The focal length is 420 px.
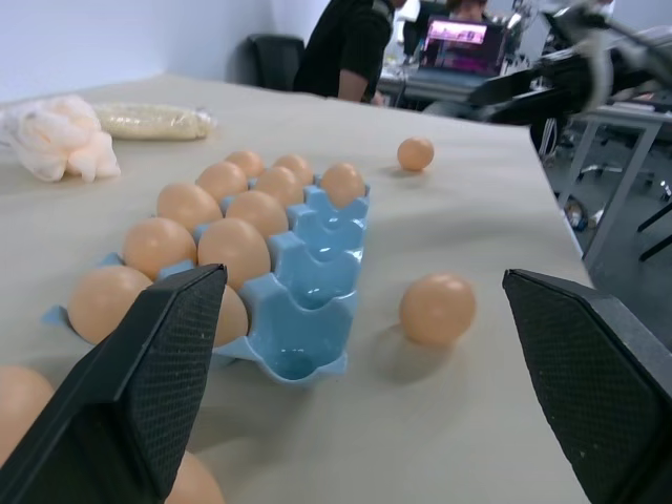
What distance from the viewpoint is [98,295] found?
18.1 cm

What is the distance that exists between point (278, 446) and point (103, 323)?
9.3cm

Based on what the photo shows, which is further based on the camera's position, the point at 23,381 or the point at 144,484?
the point at 23,381

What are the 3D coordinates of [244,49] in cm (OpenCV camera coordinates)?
(-25.3, -58.0, 117.4)

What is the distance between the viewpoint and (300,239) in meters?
0.25

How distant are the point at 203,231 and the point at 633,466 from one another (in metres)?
0.22

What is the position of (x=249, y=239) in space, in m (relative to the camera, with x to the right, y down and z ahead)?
(-0.045, -0.007, 0.224)

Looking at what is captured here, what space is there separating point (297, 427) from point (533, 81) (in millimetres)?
352

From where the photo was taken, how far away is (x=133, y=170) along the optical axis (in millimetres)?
423

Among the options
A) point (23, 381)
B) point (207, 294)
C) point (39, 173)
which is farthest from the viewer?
point (39, 173)

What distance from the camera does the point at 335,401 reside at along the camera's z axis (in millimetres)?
197

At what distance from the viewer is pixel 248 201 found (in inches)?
10.17

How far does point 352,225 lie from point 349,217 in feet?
0.12

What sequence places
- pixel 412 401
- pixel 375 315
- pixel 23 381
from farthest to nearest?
pixel 375 315, pixel 412 401, pixel 23 381

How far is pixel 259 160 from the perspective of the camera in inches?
13.85

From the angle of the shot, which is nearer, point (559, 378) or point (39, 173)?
point (559, 378)

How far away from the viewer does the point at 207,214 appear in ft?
0.83

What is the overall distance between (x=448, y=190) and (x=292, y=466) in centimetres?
35.7

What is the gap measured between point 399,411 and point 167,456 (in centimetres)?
14.5

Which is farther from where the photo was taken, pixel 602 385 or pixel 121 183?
pixel 121 183

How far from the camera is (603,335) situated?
0.07 m

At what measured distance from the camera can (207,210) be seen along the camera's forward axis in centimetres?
25.5

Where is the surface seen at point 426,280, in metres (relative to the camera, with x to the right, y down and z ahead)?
(0.052, 0.015, 0.228)
